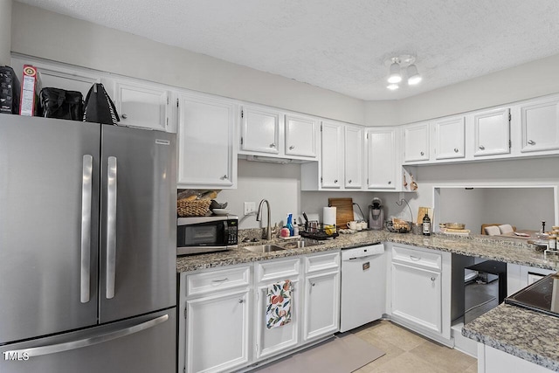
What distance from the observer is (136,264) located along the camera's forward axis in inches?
63.0

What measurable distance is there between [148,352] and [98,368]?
25 centimetres

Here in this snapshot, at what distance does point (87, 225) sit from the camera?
1436 mm

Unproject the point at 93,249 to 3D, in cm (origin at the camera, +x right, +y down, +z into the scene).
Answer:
(-96, 32, 147)

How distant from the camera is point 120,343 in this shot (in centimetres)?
154

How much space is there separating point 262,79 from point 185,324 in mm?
2157

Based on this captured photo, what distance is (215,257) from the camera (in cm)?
212

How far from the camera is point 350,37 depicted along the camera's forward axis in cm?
212

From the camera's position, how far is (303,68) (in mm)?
2674

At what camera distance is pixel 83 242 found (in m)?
1.42

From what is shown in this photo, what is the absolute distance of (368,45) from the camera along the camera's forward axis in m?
2.25

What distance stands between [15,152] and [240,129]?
1.54 metres

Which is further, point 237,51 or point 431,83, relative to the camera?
point 431,83

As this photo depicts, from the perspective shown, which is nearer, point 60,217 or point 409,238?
point 60,217

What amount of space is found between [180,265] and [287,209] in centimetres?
151

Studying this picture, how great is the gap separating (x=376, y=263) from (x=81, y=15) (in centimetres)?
320

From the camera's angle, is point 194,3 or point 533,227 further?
point 533,227

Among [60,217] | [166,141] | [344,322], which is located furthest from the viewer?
[344,322]

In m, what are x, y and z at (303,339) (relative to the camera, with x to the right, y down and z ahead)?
(0.21, 1.31, 2.44)

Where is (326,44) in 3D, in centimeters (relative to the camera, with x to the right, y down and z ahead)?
(37, -112, 225)

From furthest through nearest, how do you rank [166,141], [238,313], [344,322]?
[344,322], [238,313], [166,141]

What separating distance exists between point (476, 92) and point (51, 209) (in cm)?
354

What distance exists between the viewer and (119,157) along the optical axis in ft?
5.09
